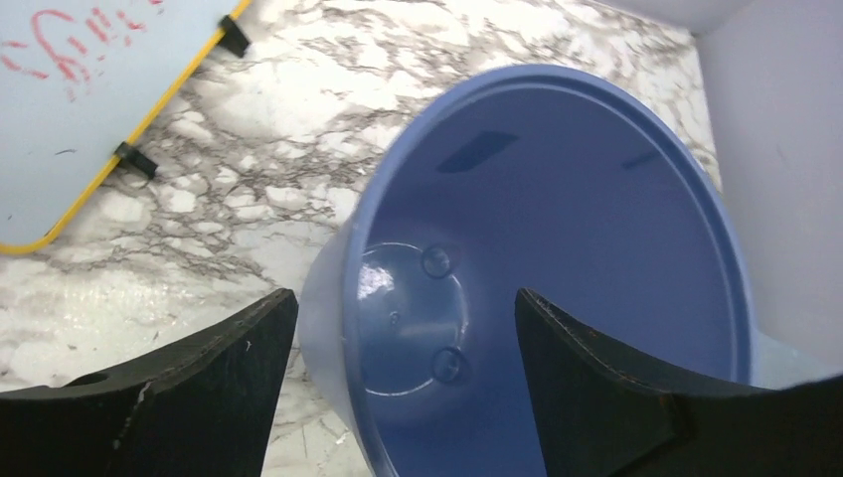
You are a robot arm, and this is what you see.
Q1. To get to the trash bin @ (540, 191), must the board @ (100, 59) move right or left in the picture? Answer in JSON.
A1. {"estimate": "right"}

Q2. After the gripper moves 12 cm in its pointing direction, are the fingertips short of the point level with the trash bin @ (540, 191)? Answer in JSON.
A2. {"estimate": true}

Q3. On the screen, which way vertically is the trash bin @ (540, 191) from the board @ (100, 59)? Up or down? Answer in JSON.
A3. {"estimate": "down"}

